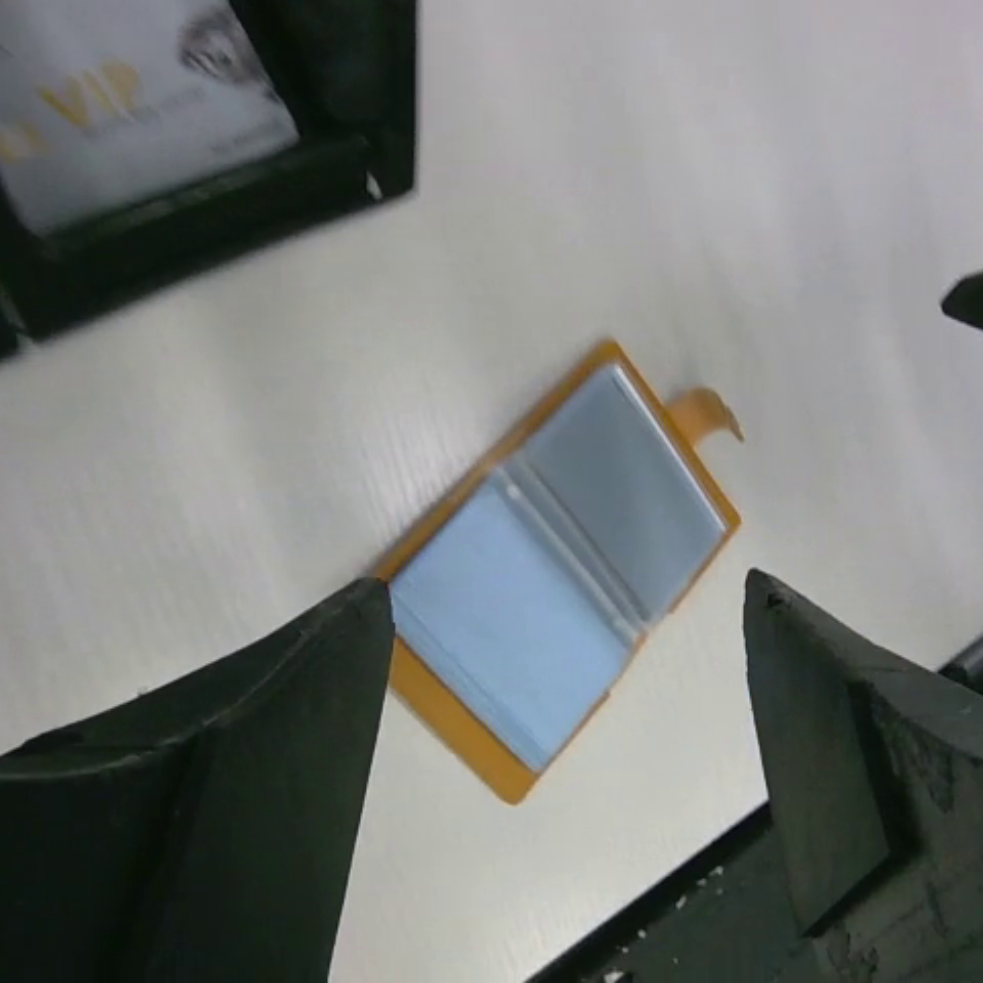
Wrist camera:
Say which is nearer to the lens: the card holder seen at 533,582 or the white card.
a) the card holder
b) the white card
b) the white card
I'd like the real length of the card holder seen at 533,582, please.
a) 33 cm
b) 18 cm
b) 18 cm
